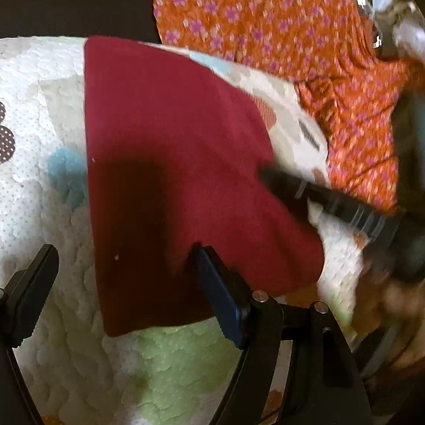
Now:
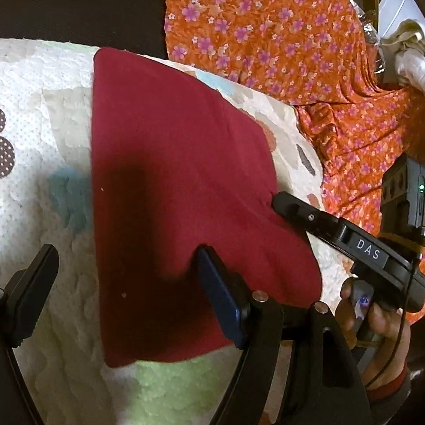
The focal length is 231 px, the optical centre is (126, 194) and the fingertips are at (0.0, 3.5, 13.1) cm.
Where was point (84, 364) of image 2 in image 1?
[86, 335]
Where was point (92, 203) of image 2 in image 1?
[89, 179]
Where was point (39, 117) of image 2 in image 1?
[36, 105]
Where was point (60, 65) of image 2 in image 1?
[54, 57]
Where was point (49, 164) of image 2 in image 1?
[48, 147]
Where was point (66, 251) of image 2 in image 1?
[66, 225]
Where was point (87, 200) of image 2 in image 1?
[84, 177]
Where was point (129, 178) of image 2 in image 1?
[124, 158]
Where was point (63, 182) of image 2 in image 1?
[61, 162]
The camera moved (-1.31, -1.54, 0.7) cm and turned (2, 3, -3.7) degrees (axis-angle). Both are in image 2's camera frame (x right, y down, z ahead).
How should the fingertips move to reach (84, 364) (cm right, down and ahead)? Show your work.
Same point in image 1: (86, 335)
Lens distortion: large, but it mostly cancels out here
Without the rotation = (86, 335) rotated by (-2, -3, 3.7) degrees = (63, 345)
Shift in x = 63 - 84 = -21 px
Pixels from centre = 63 - 126 = -63 px
Depth = (focal length * move right - pixels from centre * move ahead) / shift = (231 * (-1.31) - (-63) * 0.7) / (-21) = (-302.61 - (-44.1)) / (-21) = -258.51 / (-21) = 12.3 cm
Right of the camera ~ -2.8 cm
Down from the camera ~ 11.4 cm
Offset = (right, down, depth) - fingertips = (-2.8, 11.4, 12.3) - (0.0, 3.5, 13.1) = (-2.8, 7.9, -0.8) cm
Between the fingers? no
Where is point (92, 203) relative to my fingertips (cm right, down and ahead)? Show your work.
Same point in image 1: (89, 179)
Lens distortion: small
Without the rotation = (89, 179) rotated by (-2, -3, 3.7) degrees = (77, 184)
Shift in y = 184 - 203 = -19 px
Pixels from centre = 184 - 194 = -10 px
Depth = (focal length * move down - pixels from centre * move ahead) / shift = (231 * (-1.54) - (-10) * 0.7) / (-19) = (-355.74 - (-7)) / (-19) = -348.74 / (-19) = 18.4 cm
Right of the camera = (x - centre x) * depth / focal length = (92 - 126) * 18.4 / 231 = -2.7 cm
Down from the camera = (y - centre y) * depth / focal length = (203 - 194) * 18.4 / 231 = 0.7 cm
Offset = (right, down, depth) - fingertips = (-2.7, 0.7, 18.4) - (0.0, 3.5, 13.1) = (-2.7, -2.8, 5.3) cm
Between the fingers? no
